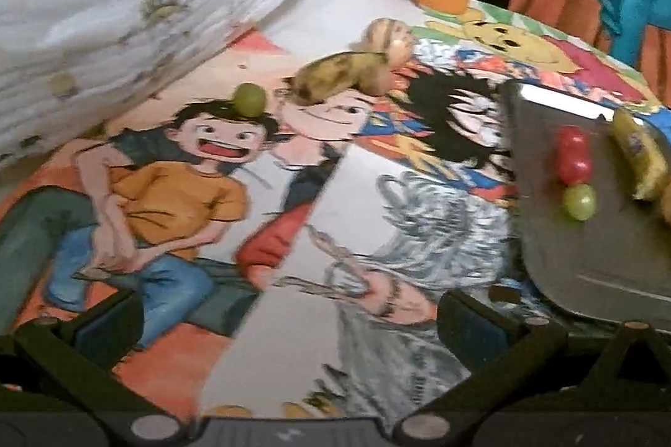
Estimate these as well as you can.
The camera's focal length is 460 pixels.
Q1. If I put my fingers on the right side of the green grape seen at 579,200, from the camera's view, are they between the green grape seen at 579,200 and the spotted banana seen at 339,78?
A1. no

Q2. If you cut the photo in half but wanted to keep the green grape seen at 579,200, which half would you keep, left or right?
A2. right

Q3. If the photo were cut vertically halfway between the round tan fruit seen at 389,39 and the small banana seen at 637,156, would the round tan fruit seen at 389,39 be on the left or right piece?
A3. left

